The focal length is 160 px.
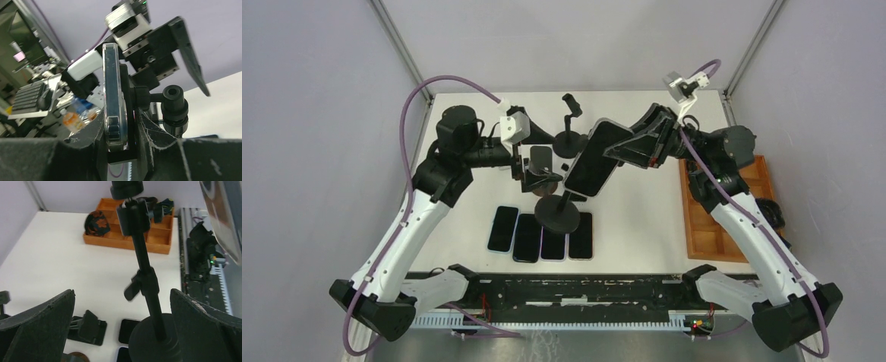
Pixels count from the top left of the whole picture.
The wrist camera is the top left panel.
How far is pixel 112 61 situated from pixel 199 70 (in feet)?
0.581

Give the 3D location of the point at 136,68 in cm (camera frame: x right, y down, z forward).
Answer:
(2.9, -4.2, 30.2)

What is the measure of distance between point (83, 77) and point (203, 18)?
1.851ft

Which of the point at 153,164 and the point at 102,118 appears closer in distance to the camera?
the point at 153,164

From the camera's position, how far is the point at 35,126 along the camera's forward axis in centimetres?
272.6

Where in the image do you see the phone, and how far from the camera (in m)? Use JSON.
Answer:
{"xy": [114, 101], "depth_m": 0.103}

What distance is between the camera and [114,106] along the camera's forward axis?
102 mm

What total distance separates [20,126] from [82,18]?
2.677 meters

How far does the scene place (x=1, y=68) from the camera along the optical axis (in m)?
4.706

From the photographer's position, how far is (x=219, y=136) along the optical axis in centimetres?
56.0

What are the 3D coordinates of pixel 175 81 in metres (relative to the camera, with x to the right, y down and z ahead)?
(0.293, -0.050, 0.868)

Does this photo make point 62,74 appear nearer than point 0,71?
Yes

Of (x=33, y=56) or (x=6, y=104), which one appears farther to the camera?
(x=6, y=104)

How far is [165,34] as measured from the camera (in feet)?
0.851

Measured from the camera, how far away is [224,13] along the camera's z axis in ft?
2.185

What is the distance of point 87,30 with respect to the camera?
76.4 centimetres

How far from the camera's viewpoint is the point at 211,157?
0.031 meters

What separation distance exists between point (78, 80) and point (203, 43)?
1.930ft
